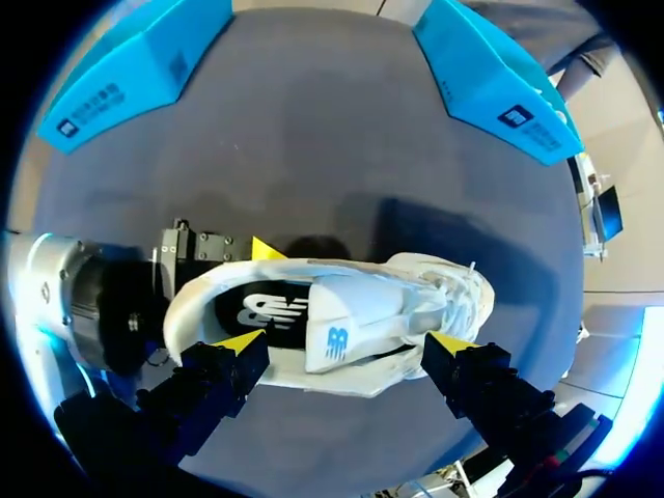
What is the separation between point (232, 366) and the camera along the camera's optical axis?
0.240 ft

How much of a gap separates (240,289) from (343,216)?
12.3cm

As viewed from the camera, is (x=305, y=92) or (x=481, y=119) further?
(x=481, y=119)

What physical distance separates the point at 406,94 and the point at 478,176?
16.4cm

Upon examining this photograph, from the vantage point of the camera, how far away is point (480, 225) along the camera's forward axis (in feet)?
0.868

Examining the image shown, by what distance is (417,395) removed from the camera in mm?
230

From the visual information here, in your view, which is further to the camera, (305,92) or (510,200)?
(510,200)

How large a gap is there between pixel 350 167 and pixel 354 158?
13mm

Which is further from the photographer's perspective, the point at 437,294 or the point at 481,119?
the point at 481,119

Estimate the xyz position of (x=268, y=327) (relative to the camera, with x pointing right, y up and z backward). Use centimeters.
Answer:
(-6.3, -5.8, -16.2)

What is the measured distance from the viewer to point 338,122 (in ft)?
0.737

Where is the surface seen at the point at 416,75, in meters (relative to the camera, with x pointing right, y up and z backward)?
(0.118, 0.305, -0.262)

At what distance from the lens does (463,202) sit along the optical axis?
25.9 cm

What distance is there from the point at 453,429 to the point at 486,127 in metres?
0.519

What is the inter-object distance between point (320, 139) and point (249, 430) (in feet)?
1.154

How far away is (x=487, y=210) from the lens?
0.270m

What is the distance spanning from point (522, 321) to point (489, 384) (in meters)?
0.368

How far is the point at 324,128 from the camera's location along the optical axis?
0.220 m

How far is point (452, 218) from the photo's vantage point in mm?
252

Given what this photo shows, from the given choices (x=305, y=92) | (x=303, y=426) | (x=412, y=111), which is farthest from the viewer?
(x=412, y=111)

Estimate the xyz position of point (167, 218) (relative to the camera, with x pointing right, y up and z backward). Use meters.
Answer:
(-0.194, 0.040, -0.175)

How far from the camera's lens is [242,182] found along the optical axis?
0.648ft

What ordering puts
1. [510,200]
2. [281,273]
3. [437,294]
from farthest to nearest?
[510,200] → [437,294] → [281,273]
